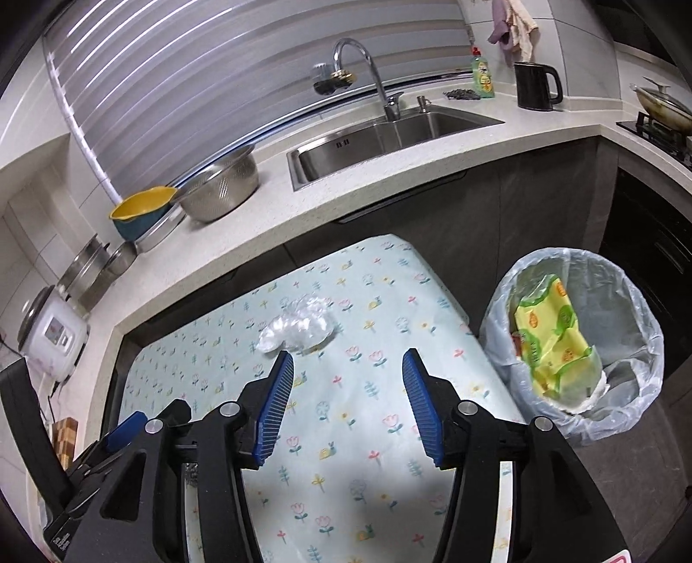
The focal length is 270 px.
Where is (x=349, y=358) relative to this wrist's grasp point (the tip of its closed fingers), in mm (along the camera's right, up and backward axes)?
(1, -42, -182)

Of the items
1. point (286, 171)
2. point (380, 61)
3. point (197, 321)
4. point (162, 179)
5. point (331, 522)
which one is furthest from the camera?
point (162, 179)

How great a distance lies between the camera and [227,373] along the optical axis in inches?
14.22

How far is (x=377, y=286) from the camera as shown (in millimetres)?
374

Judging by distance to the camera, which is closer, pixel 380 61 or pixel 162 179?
pixel 380 61

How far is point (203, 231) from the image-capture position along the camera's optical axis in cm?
60.8

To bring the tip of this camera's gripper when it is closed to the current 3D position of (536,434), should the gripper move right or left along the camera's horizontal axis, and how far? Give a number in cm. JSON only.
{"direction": "right", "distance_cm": 5.8}

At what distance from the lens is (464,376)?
247 millimetres

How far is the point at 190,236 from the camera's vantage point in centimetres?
62.9

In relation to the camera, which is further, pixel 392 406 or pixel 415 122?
pixel 415 122

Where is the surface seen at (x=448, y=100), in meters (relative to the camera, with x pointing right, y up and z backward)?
(0.396, 0.753, -0.805)

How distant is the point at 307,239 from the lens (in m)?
0.508

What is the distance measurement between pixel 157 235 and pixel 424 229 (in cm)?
82.9

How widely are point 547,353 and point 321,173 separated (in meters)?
0.856

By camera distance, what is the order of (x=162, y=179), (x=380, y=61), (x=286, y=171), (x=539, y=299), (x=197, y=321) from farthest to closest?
1. (x=162, y=179)
2. (x=380, y=61)
3. (x=286, y=171)
4. (x=197, y=321)
5. (x=539, y=299)

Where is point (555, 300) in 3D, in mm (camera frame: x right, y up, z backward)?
(286, -12, -289)

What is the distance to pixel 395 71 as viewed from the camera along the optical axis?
2.591ft

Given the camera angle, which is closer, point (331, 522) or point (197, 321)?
point (331, 522)

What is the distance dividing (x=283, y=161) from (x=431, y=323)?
720 millimetres

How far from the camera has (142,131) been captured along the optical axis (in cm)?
66.4

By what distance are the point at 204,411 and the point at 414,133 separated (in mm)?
989

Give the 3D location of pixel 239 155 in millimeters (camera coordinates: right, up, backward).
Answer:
(-308, 389, -651)

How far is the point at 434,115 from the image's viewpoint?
75.6 centimetres

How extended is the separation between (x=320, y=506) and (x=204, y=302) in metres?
0.469

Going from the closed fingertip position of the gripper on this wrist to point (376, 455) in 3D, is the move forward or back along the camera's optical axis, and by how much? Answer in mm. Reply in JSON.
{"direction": "forward", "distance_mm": 95}

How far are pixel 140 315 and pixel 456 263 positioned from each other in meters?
0.804

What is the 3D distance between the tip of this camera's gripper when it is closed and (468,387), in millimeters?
172
